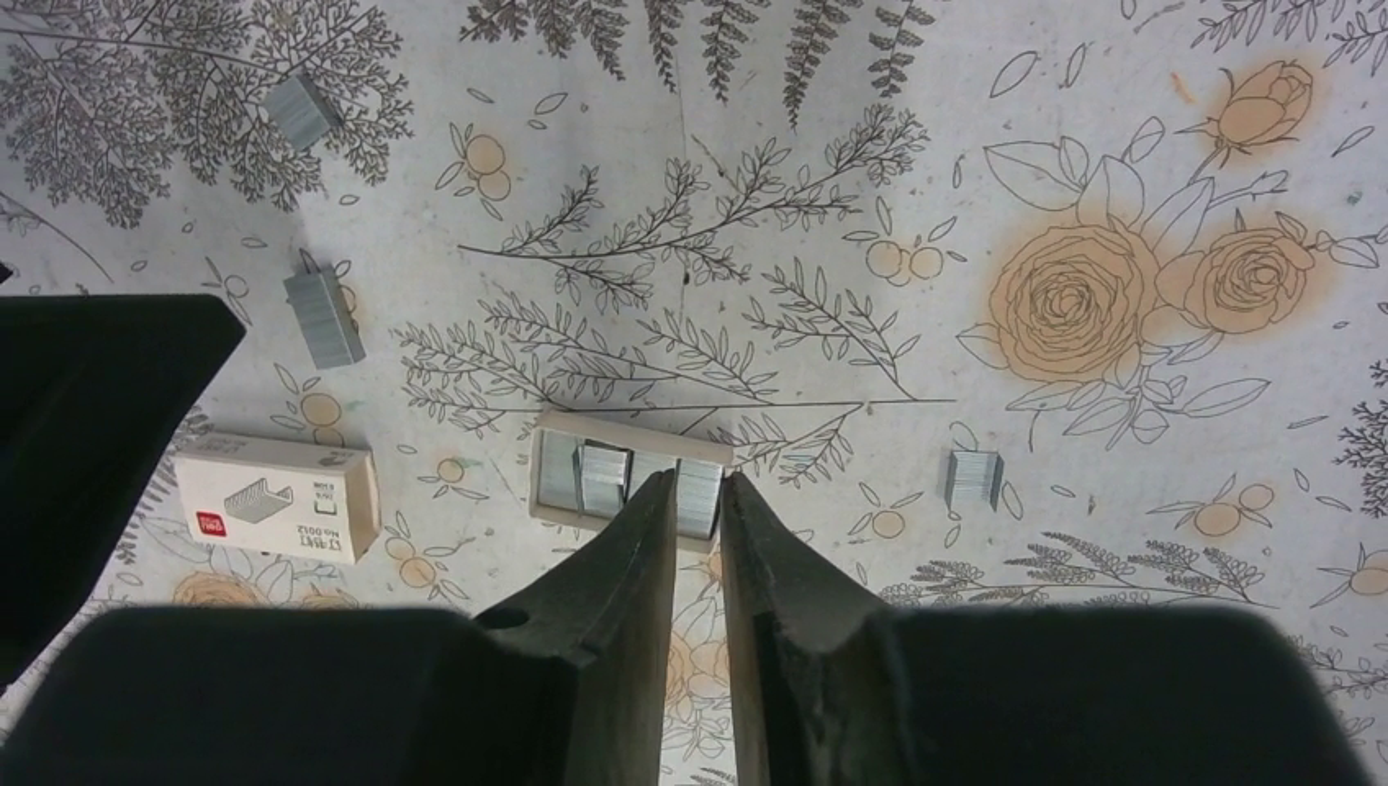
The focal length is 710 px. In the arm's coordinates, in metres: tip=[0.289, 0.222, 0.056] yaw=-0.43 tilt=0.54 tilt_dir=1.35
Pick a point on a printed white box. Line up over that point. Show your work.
Printed white box: pixel (277, 495)
Going straight down, the gripper lands at: (721, 402)
Offset right in the picture ≈ -0.129 m
Offset up in the picture ≈ -0.027 m
Picture right, in the arm's axes = (cos(yaw), sin(yaw)) = (cos(-0.43), sin(-0.43)) = (0.909, -0.417)
Picture up, in the arm's axes = (-sin(yaw), cos(yaw)) = (0.417, 0.909)
Move = offset right × picture right + offset up × picture up = -0.129 × (0.909, -0.417) + (-0.027) × (0.417, 0.909) = (-0.129, 0.029) m
Target = tip + move = (0.289, 0.222) + (-0.129, 0.029) = (0.160, 0.251) m
Length of the move = √((-0.129)² + 0.029²) = 0.132 m
Already lined up (within 0.02 m)? 0.132 ≥ 0.02, so no
